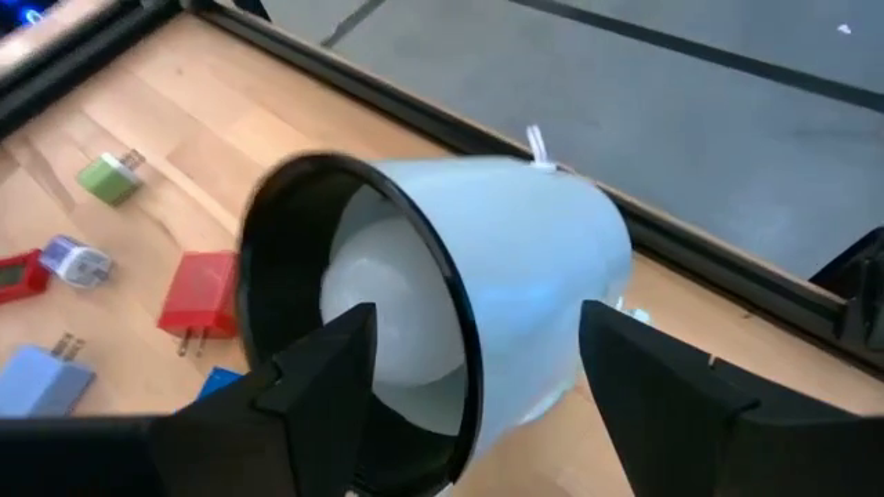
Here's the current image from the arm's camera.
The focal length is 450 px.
A vertical partition drawn in the image halfway between the red block @ column 198, row 308 and the blue block @ column 44, row 381 splits the picture in two. Which part holds the red block @ column 198, row 308: left or right?

Right

If a tool sits on the left side of the blue block @ column 44, row 381 in the camera's view and pushes it sideways, will the blue block @ column 44, row 381 move away from the gripper?

No

